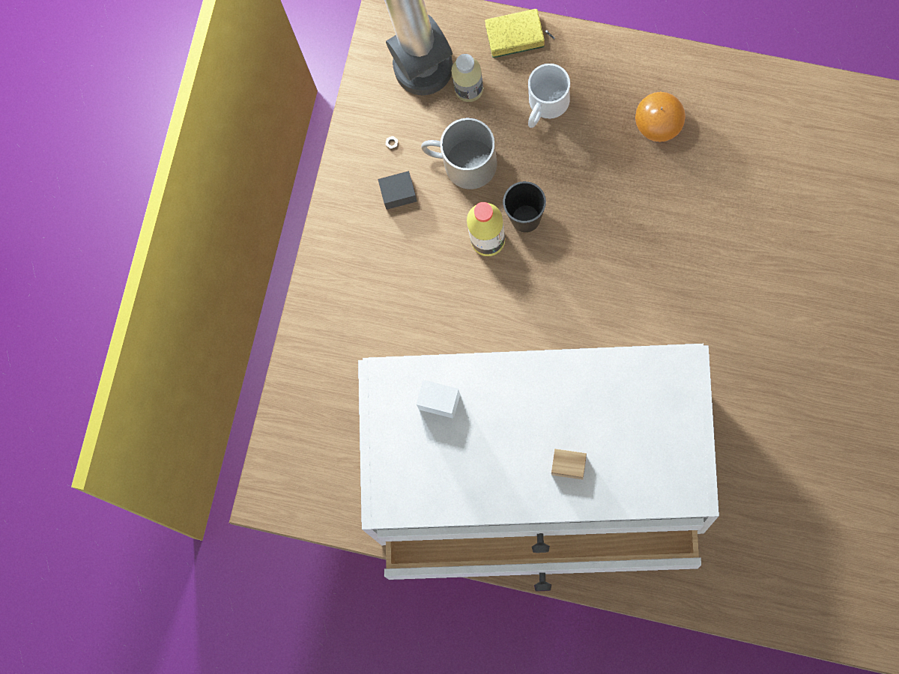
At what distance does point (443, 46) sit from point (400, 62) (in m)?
0.077

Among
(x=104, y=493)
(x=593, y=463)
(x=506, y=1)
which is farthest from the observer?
(x=506, y=1)

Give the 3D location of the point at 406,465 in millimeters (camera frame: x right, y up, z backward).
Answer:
(-65, -193, -2652)

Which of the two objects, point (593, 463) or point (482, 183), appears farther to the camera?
point (482, 183)

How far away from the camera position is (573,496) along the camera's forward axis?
262.7 cm

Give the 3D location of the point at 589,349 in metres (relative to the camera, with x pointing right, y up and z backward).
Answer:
(0.212, -0.019, -2.670)

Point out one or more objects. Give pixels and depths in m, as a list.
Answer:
- cup (524, 205): 3.017 m
- block (397, 190): 3.000 m

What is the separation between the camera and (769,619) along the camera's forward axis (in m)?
2.857

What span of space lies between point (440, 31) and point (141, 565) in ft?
4.538

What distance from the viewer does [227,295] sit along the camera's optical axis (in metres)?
3.447

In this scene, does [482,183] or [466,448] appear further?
[482,183]

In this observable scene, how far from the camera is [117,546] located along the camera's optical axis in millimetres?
3699

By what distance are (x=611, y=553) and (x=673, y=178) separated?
0.666 m

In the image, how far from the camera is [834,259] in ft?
9.738

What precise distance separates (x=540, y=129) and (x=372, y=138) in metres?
0.291

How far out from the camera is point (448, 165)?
2949 millimetres

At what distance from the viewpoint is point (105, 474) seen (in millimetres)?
2879

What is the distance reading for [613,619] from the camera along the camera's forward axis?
3.604m
